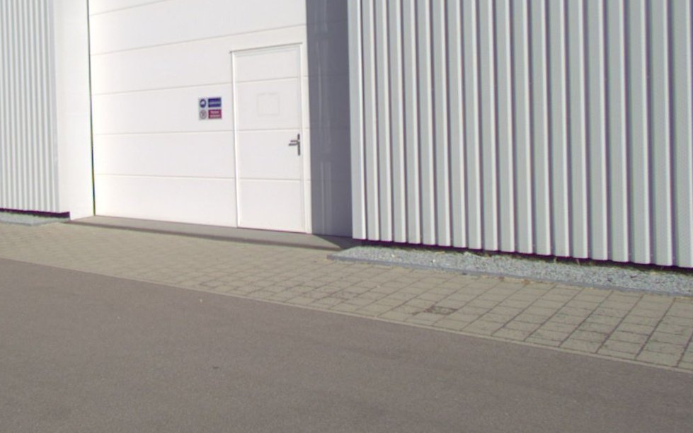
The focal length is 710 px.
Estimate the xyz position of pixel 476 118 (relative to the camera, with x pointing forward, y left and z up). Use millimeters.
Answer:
(6789, -1168, 892)

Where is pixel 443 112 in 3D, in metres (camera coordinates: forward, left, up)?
(6.91, -0.89, 0.97)

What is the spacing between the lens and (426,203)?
7163 millimetres

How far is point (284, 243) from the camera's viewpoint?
28.6ft

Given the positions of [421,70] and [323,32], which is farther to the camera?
[323,32]

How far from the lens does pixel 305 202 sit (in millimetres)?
8610

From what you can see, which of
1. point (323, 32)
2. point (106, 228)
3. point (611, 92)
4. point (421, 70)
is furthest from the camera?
point (106, 228)

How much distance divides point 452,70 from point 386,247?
1.91 m

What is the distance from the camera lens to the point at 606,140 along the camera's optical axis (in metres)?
6.31

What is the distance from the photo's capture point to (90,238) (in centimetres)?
864

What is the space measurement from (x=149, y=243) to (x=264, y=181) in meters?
1.62

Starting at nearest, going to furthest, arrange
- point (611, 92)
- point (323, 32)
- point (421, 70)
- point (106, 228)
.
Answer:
point (611, 92) < point (421, 70) < point (323, 32) < point (106, 228)

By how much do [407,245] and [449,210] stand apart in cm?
65

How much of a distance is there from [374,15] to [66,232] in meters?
5.08

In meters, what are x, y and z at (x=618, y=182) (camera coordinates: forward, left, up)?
(6.33, -2.17, 0.30)

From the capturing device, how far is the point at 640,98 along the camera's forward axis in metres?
6.12

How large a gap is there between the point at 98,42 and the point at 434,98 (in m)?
5.80

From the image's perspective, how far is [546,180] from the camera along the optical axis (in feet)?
21.6

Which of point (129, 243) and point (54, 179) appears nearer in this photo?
point (129, 243)

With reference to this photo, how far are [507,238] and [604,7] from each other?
208cm

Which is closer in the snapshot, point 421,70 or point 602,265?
point 602,265

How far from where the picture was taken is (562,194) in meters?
6.49

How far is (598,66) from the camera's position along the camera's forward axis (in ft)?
20.4
